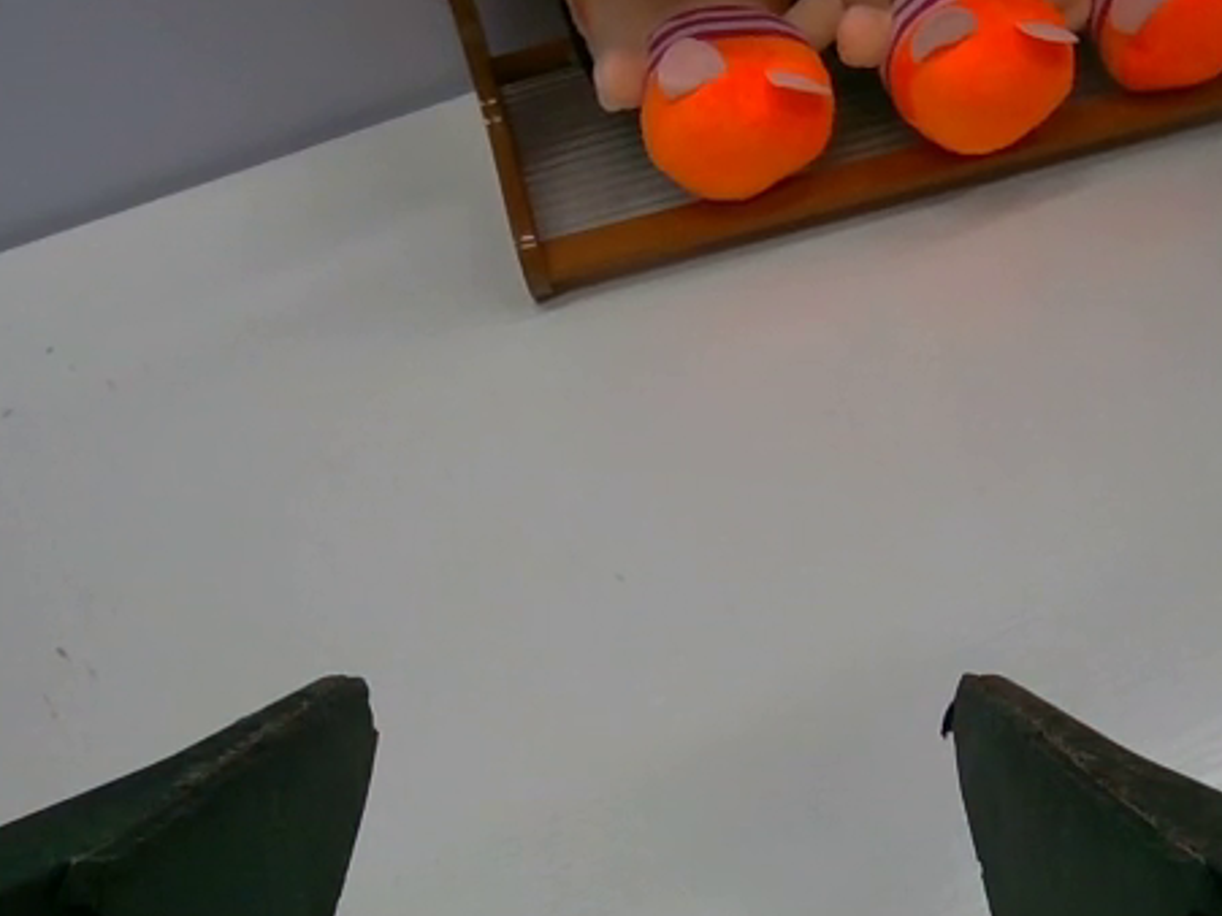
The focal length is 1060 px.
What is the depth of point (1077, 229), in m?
0.513
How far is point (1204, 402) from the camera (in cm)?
45.3
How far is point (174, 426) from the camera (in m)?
0.513
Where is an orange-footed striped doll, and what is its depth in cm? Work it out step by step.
Pixel: (700, 39)
Edges: (596, 92), (837, 9)
Span in the image = sqrt((837 - 596)^2 + (92 - 9)^2) = 255 px
Physical span ≈ 12.1 cm
Distance = focal length * physical span / span in the image = 1060 * 12.1 / 255 = 50.3 cm
